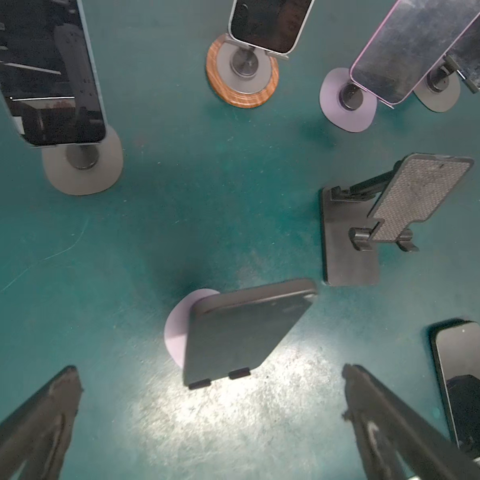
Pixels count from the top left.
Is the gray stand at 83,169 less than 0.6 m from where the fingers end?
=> yes
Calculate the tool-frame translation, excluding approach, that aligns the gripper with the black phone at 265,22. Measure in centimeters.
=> 5.6 cm to the right, 14.1 cm up
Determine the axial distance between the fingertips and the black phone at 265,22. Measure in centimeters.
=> roughly 25.6 cm
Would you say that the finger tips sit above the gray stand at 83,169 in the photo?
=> no
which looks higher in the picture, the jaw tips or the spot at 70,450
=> the jaw tips
